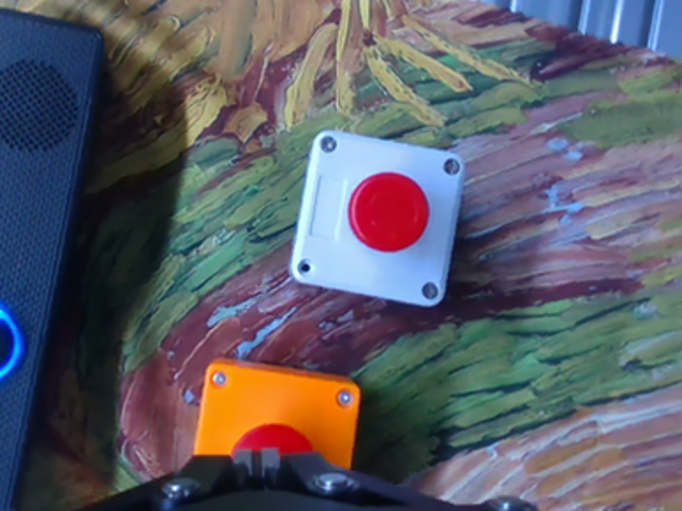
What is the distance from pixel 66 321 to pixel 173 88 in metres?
0.136

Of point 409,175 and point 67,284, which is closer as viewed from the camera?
point 409,175

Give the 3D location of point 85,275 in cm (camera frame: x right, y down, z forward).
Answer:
(-13.5, 1.1, 41.2)

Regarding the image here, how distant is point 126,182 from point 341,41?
138 mm

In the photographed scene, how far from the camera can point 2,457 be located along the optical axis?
360 mm

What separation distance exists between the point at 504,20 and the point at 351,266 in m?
0.173

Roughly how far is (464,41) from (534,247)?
0.382 feet

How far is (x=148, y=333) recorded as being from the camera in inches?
16.37

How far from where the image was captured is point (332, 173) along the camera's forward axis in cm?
36.1

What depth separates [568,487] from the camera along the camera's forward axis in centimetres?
43.5

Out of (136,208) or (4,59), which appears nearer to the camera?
(4,59)

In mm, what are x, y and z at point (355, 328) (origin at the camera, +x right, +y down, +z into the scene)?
(7, 39, 425)

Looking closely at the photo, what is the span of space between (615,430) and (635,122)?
0.164 m

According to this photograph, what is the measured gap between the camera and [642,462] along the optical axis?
17.28 inches

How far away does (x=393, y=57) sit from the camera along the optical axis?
1.408 feet

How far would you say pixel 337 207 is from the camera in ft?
1.183

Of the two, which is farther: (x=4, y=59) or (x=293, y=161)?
(x=293, y=161)

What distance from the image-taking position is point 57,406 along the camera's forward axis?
0.409 meters

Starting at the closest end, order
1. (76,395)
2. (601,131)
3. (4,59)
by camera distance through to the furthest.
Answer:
(4,59) < (76,395) < (601,131)

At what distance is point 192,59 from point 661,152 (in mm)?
255

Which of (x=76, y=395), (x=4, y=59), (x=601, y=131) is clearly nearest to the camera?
(x=4, y=59)

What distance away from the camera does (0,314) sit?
0.359m

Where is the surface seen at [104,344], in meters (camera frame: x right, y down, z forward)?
(-0.125, 0.047, 0.413)
